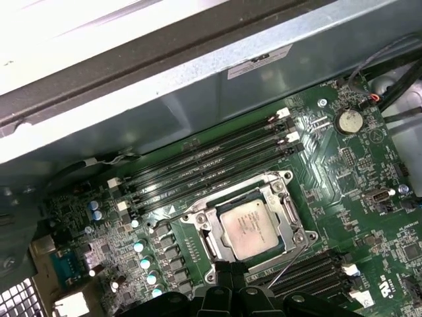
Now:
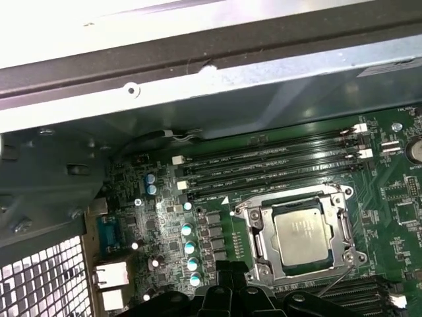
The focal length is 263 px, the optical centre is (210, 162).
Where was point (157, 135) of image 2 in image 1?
[78, 167]
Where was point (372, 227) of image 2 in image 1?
[317, 205]
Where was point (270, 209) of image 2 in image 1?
[214, 210]
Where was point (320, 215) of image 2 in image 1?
[263, 205]
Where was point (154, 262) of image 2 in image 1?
[114, 284]
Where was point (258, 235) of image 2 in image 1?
[208, 237]
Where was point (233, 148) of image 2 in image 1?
[168, 158]
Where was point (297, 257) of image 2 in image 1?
[250, 249]
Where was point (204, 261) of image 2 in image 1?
[164, 271]
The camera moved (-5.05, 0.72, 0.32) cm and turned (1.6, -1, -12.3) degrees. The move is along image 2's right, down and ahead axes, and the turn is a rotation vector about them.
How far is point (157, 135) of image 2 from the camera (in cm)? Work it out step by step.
In image 1: (78, 167)
Lens distortion: small
With the camera's turn undone = (78, 167) rotated by (-1.6, 1, 12.3) degrees = (85, 147)
Disparity in x = 85 − 157 = -72 px
Pixels from centre = 85 − 210 = -125 px
Depth = (focal length × move right − pixels from centre × move ahead) ÷ disparity = (263 × (-5.05) − (-125) × 0.32) ÷ (-72) = (-1328.15 − (-40)) ÷ (-72) = -1288.15 ÷ (-72) = 17.9 cm
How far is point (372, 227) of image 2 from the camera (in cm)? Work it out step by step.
In image 1: (317, 205)
Lens distortion: small
With the camera's turn undone = (317, 205) rotated by (-1.6, 1, 12.3) degrees = (310, 235)
Disparity in x = 310 − 372 = -62 px
Pixels from centre = 310 − 210 = 100 px
Depth = (focal length × move right − pixels from centre × move ahead) ÷ disparity = (263 × (-5.05) − 100 × 0.32) ÷ (-62) = (-1328.15 − 32) ÷ (-62) = -1360.15 ÷ (-62) = 21.9 cm
